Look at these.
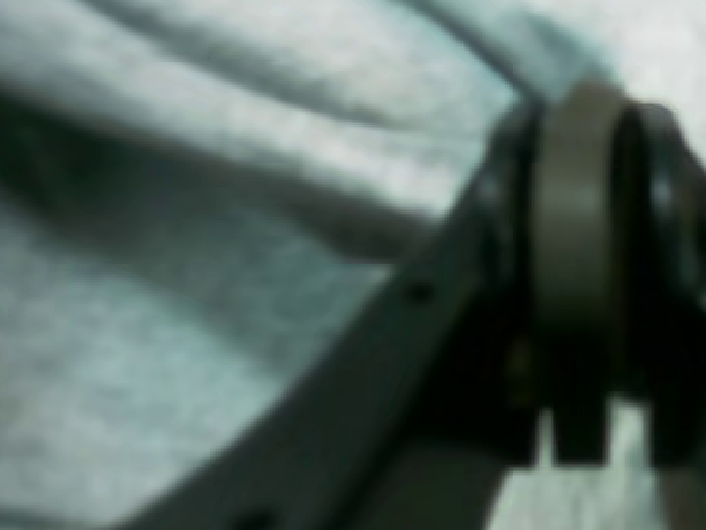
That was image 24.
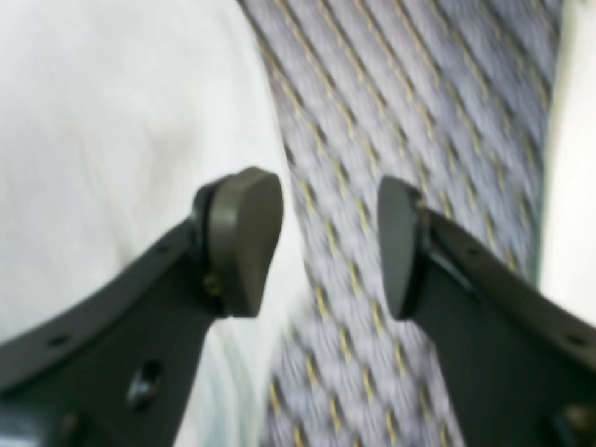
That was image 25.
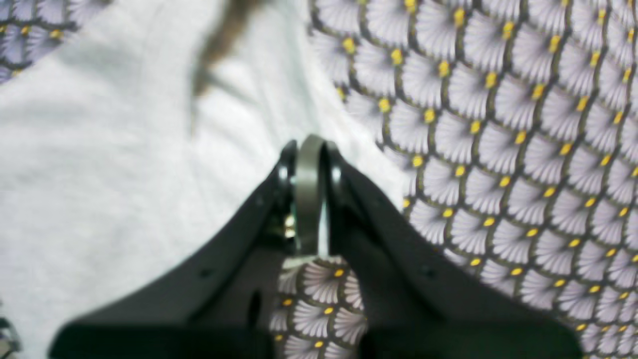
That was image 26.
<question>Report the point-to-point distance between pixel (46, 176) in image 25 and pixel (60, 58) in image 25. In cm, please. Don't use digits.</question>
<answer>Seven centimetres.</answer>
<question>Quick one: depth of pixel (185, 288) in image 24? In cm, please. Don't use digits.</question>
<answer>Twenty centimetres.</answer>
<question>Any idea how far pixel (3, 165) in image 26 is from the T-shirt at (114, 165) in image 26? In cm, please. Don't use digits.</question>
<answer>Seven centimetres.</answer>
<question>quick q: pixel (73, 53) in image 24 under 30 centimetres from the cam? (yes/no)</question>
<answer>Yes.</answer>
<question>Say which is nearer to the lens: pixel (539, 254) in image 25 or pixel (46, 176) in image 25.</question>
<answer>Pixel (46, 176) in image 25.</answer>
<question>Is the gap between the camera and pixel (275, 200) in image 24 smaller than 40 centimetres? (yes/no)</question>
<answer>Yes.</answer>
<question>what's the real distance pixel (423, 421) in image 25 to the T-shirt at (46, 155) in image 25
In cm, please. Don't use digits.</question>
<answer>Twenty-nine centimetres.</answer>
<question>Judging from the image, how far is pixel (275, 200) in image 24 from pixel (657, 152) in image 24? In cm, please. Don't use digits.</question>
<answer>Eleven centimetres.</answer>
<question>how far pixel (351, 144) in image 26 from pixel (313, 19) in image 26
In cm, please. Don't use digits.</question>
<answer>Seven centimetres.</answer>
